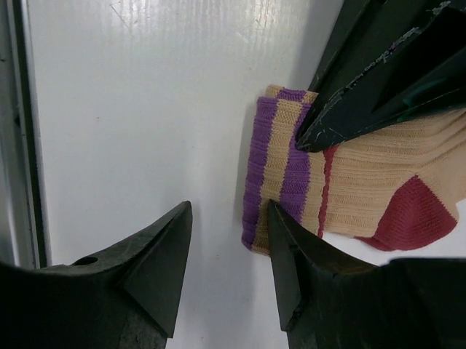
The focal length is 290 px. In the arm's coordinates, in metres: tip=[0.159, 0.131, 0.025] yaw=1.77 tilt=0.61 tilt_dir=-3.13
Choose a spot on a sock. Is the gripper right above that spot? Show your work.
Sock: pixel (387, 188)
Spot straight below the gripper: (225, 195)
Error right in the image ≈ 0.093 m
Error up in the image ≈ 0.005 m
Image right, in the arm's axes = (cos(yaw), sin(yaw)) = (cos(1.77), sin(1.77)) = (-0.198, 0.980)
Image up, in the arm's axes = (-sin(yaw), cos(yaw)) = (-0.980, -0.198)
Move = error right * image right + error up * image up = 0.093 * (-0.198, 0.980) + 0.005 * (-0.980, -0.198) = (-0.023, 0.090) m
Target = tip + move = (0.159, 0.131) + (-0.023, 0.090) = (0.136, 0.221) m
Length of the move = sqrt((-0.023)^2 + 0.090^2) = 0.093 m
Lined up (within 0.02 m)? 0.093 >= 0.02, so no
